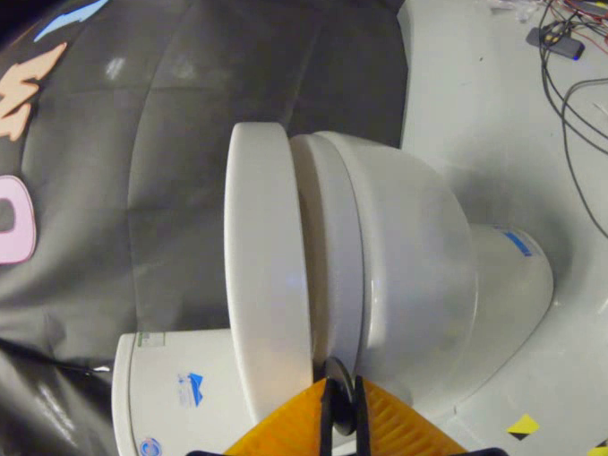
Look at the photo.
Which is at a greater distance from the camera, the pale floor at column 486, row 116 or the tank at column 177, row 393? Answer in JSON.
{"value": "pale floor"}
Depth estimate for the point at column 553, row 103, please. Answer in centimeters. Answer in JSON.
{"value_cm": 31.1}
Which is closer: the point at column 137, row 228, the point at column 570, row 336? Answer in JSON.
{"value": "point at column 570, row 336"}
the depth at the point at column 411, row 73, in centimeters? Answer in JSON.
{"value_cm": 68.5}
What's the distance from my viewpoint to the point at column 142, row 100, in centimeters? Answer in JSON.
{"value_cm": 53.0}
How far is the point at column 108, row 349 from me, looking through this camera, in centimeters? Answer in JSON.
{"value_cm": 65.9}
